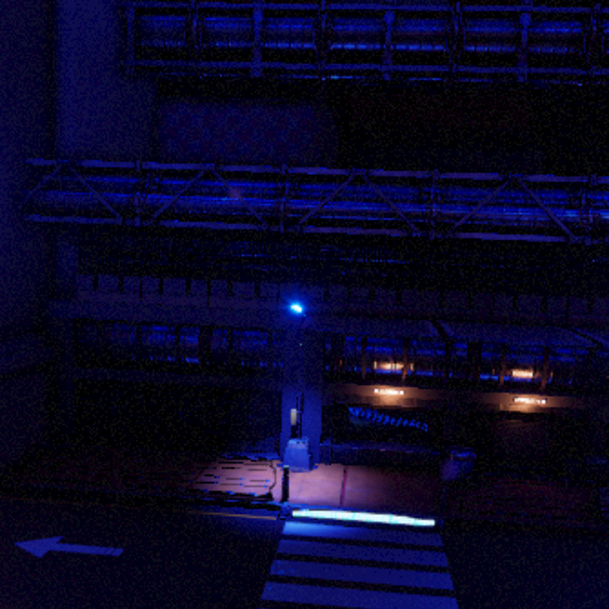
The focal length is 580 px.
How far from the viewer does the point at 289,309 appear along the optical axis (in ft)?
69.7

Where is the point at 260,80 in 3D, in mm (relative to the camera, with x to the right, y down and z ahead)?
(-1771, -9314, 24551)

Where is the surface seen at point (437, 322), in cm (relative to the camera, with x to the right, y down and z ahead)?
(443, 62, 1911)

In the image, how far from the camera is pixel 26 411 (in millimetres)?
20862

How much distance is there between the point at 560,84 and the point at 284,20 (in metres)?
11.1

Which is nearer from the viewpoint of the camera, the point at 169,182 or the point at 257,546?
the point at 257,546

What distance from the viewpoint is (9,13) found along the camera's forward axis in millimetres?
19748

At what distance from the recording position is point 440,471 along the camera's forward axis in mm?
21141

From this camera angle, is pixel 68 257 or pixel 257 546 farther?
pixel 68 257

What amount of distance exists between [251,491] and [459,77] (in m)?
17.4

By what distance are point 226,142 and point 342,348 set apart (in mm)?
10016

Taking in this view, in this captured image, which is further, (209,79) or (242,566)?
(209,79)

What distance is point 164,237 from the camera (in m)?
23.1

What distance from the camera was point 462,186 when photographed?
2099cm

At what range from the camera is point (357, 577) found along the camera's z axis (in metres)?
14.4

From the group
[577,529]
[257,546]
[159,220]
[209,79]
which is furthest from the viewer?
[209,79]

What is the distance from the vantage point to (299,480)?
19932 mm

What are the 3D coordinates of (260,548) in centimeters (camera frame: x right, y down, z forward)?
(-115, 661, 1570)

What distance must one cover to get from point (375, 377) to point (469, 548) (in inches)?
310

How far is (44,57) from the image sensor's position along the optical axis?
21.8 m

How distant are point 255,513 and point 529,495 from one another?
30.2 ft

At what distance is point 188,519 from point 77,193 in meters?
11.5

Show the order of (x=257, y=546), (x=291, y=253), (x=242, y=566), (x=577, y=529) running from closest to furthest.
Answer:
(x=242, y=566) → (x=257, y=546) → (x=577, y=529) → (x=291, y=253)
